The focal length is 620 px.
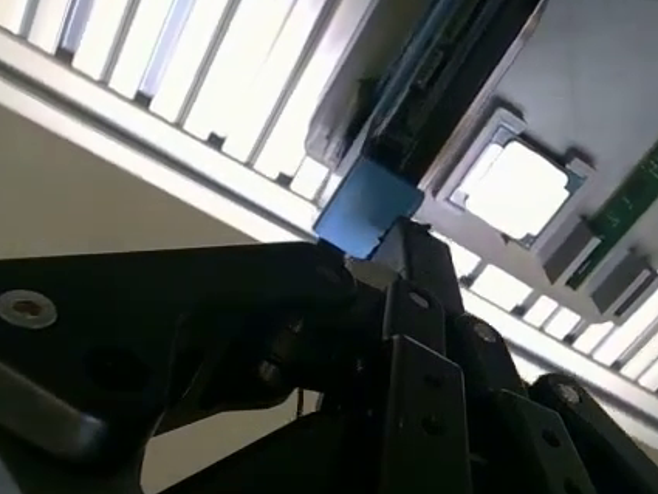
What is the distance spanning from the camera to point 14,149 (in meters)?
0.347

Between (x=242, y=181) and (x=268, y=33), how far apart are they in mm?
78

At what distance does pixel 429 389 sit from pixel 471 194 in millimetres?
227

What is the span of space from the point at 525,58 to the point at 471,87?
154 millimetres

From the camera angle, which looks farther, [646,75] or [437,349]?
[646,75]

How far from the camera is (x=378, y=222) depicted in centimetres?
16.7

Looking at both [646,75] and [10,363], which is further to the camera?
[646,75]

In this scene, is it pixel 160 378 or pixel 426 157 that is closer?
pixel 160 378

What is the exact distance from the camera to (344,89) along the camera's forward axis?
30.4cm

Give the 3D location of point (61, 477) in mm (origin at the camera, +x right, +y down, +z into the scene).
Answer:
(-30, 26, 70)

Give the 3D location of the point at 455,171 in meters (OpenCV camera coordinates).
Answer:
(0.063, -0.037, 0.302)

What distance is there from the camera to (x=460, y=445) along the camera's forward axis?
81 mm

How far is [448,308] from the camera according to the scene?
0.431 ft

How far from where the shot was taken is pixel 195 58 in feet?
1.026

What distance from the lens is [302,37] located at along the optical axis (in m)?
0.302

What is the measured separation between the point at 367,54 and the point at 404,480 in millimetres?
254

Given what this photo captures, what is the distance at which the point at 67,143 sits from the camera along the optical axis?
13.45 inches

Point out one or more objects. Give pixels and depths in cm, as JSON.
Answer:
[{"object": "disk", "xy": [468, 25], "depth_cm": 14.7}]
